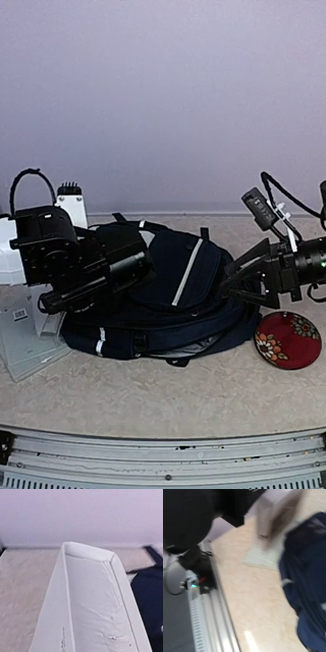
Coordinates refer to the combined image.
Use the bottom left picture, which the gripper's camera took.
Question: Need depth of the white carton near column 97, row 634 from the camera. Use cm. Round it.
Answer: That's 14 centimetres.

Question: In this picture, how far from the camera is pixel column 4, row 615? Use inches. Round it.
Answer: Pixel column 4, row 615 sits about 21 inches away.

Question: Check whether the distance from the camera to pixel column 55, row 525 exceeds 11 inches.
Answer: yes

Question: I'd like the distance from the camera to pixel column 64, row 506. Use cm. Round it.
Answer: 62 centimetres.

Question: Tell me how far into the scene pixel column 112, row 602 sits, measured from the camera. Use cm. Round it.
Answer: I'd estimate 16 centimetres.

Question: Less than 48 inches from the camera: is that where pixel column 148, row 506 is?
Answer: yes

